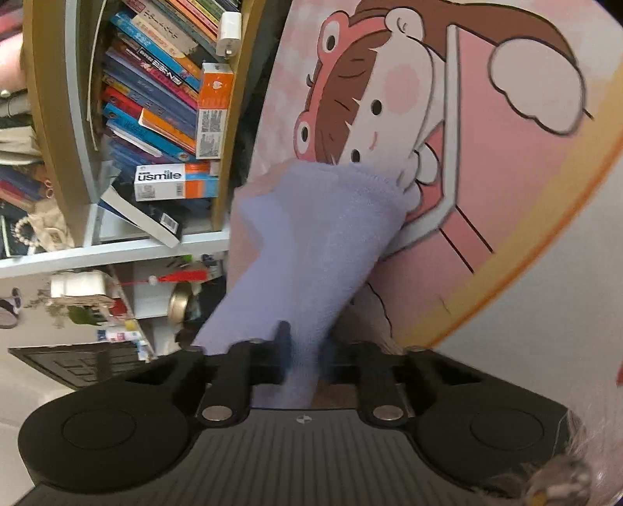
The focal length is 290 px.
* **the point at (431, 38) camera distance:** 0.102 m
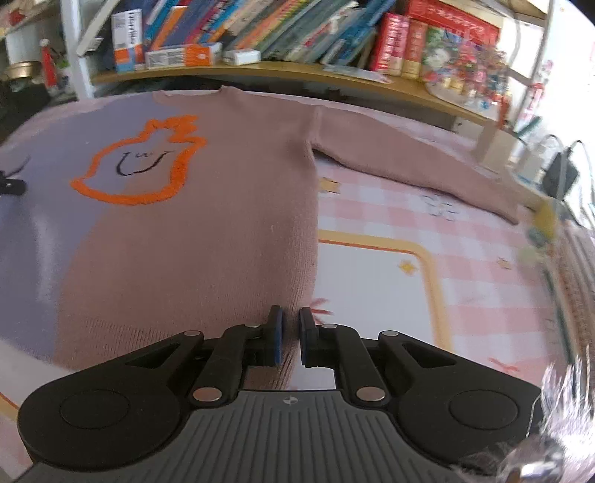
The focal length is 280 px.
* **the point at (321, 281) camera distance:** 0.196 m
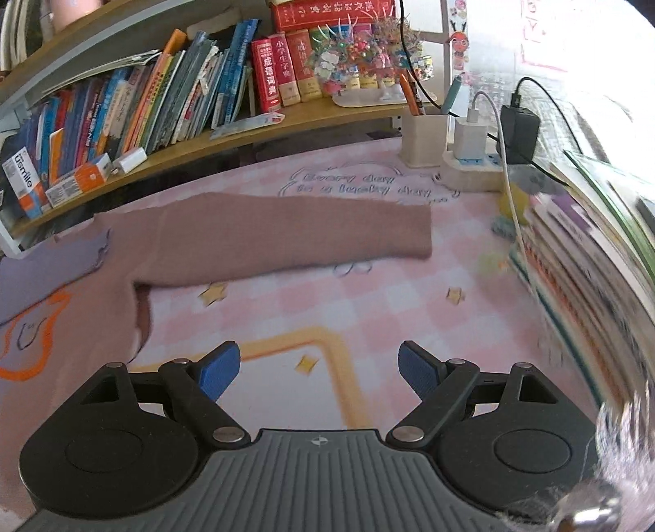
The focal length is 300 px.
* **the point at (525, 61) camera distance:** 0.552 m
